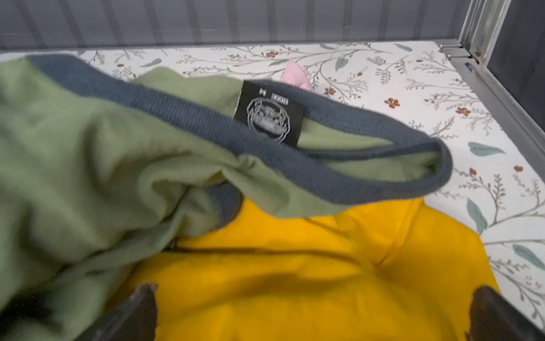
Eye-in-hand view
In this image, the depth of the surface at x=79, y=67 is roughly 15 centimeters.
In this image, the depth of the surface at x=78, y=111 is roughly 12 centimeters.
In this image, the depth of the surface at x=332, y=290 is roughly 12 centimeters.
